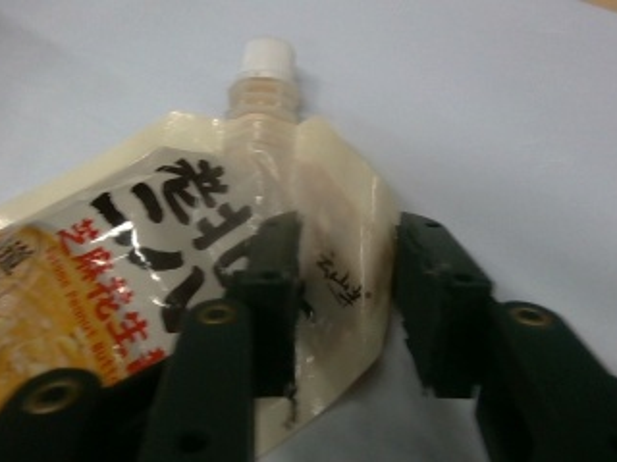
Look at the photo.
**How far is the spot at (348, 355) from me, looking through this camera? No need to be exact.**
4 in

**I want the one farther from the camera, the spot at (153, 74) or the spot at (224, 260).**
The spot at (153, 74)

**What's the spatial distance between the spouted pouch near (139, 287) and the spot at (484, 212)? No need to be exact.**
4 in

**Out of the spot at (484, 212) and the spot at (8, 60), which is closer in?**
The spot at (484, 212)

